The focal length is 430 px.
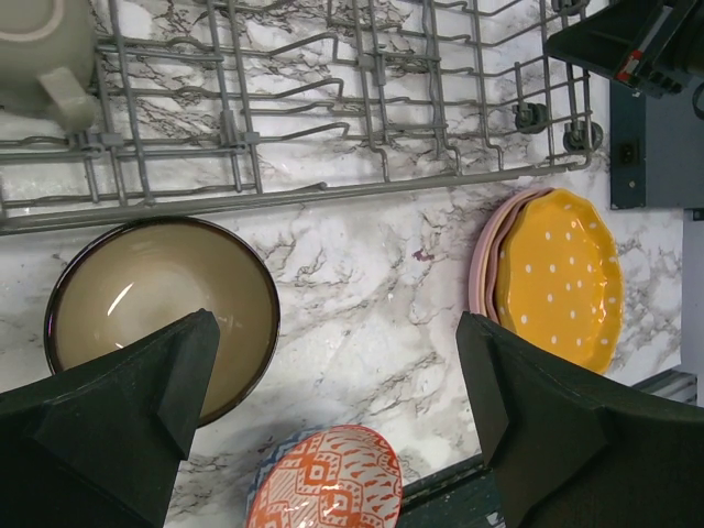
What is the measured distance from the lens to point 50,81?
200 millimetres

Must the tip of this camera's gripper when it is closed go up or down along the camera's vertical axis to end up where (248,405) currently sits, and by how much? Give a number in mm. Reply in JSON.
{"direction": "down", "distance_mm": 77}

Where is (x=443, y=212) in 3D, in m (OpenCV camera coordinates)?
(0.082, -0.053, 0.402)

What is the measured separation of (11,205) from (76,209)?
2.9 cm

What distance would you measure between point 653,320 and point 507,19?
1.659ft

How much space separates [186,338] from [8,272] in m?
0.171

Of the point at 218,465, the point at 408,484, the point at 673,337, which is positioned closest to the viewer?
the point at 218,465

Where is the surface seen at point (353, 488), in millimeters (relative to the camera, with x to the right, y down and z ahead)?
(-2, 170, 331)

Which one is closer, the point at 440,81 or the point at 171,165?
the point at 171,165

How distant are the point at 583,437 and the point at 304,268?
0.266 m

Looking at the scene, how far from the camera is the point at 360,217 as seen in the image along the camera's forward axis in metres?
0.350

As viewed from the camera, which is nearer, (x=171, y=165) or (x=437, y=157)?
(x=171, y=165)

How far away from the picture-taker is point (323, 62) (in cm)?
32.6

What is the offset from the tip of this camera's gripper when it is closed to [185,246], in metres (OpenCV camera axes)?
(-0.088, -0.031, 0.091)

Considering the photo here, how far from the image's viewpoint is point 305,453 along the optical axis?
319 mm

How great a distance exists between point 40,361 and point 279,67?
9.44 inches

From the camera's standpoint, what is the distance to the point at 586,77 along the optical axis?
36.1cm

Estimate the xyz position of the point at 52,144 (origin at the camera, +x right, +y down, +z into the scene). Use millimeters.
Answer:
(-167, -69, 234)

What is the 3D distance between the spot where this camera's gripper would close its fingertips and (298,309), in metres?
0.178

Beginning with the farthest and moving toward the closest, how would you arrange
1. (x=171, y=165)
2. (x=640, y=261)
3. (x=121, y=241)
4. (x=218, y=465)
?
(x=640, y=261) → (x=218, y=465) → (x=171, y=165) → (x=121, y=241)

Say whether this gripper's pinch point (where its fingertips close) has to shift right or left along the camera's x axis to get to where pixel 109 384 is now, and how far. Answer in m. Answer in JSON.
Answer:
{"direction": "left", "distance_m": 0.043}

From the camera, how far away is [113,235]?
20.1 centimetres

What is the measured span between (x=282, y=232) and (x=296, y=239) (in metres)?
0.012

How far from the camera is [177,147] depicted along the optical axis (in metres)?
0.271

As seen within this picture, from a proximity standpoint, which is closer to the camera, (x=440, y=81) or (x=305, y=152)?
(x=305, y=152)

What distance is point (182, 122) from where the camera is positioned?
0.272m

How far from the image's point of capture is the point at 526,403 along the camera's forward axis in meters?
0.095
